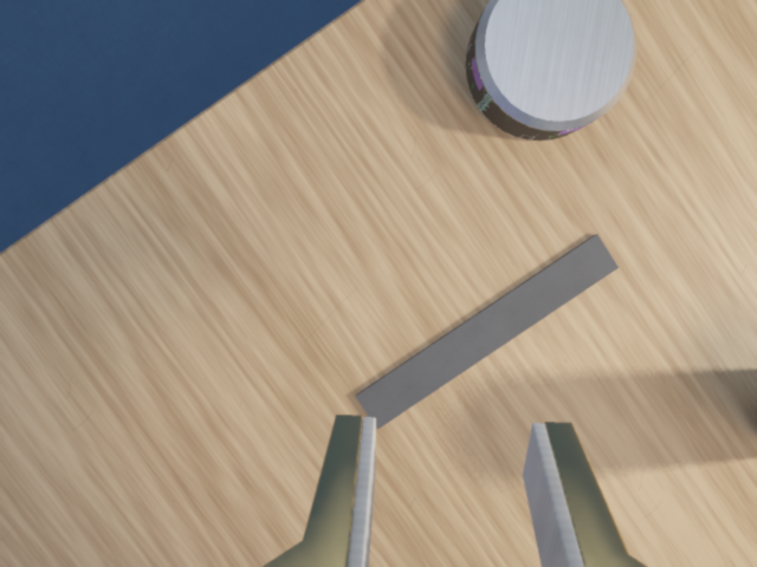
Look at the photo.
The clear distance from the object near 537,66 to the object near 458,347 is 0.059m.
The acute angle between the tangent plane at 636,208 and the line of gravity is 90 degrees.
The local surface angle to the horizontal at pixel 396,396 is 0 degrees.
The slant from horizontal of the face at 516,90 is 0 degrees.
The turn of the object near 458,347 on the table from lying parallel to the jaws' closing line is 35 degrees.
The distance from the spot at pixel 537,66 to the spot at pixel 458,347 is 0.157m.
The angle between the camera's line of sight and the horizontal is 86 degrees.
